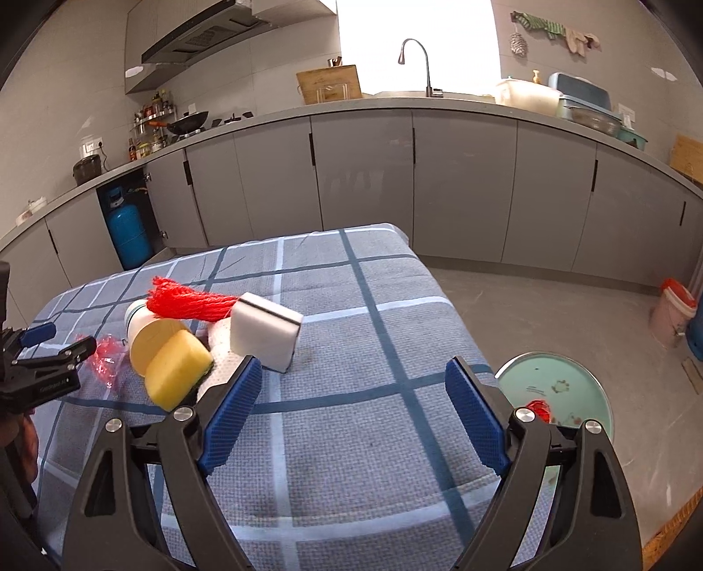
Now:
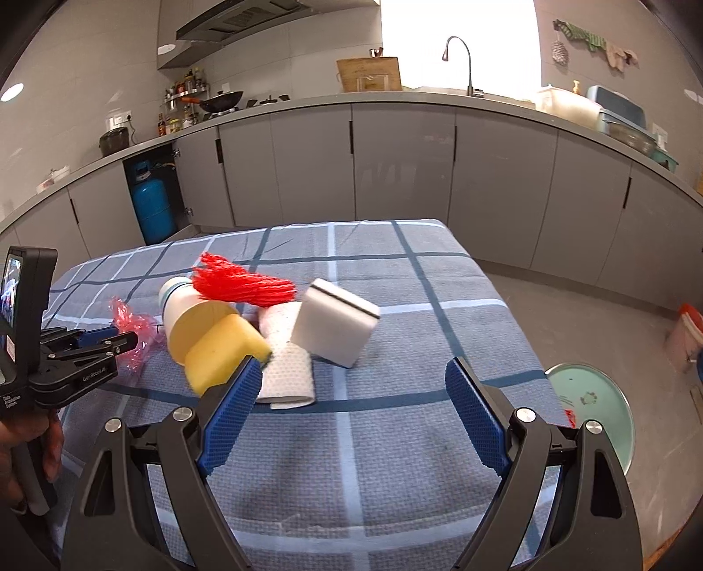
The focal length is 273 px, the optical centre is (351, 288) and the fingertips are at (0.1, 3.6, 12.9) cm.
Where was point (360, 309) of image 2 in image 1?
[282, 318]
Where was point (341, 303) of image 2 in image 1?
[265, 313]
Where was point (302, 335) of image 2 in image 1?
[237, 345]
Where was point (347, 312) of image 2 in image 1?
[270, 321]
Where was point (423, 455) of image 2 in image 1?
[348, 452]
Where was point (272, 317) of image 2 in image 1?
[218, 330]
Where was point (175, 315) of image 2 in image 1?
[134, 334]
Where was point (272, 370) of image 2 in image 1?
[214, 377]
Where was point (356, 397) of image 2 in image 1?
[289, 399]
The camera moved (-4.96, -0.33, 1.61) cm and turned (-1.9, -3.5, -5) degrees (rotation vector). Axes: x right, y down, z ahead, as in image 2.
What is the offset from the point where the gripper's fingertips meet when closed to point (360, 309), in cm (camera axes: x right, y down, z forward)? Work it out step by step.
In image 1: (282, 318)
Lens distortion: small
With the camera's turn undone = (282, 318) rotated by (1.9, 3.5, 5) degrees = (298, 303)
Shift in x = 298 - 360 = -62 px
Pixels from centre = 298 - 351 = -53 px
Depth = (focal length * move right - pixels from centre * move ahead) / shift = (273 * (-4.96) - (-53) * 1.61) / (-62) = (-1354.08 - (-85.33)) / (-62) = -1268.75 / (-62) = 20.5 cm
Right of the camera = (x - centre x) * depth / focal length = (360 - 351) * 20.5 / 273 = 0.7 cm
Down from the camera = (y - centre y) * depth / focal length = (309 - 288) * 20.5 / 273 = 1.6 cm
Offset = (right, down, depth) - fingertips = (0.7, 1.6, 20.5) - (0.1, 3.6, 12.9) = (0.6, -2.0, 7.6) cm
Between the fingers? no
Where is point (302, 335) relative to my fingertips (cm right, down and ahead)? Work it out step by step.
In image 1: (237, 345)
Lens distortion: too large to triangulate
Depth by eye ~ 21.0 cm
Right of the camera ~ -3.9 cm
Down from the camera ~ 3.7 cm
Offset = (right, down, depth) - fingertips = (-3.9, 3.7, 21.0) - (0.1, 3.6, 12.9) = (-4.0, 0.1, 8.1) cm
Between the fingers? no
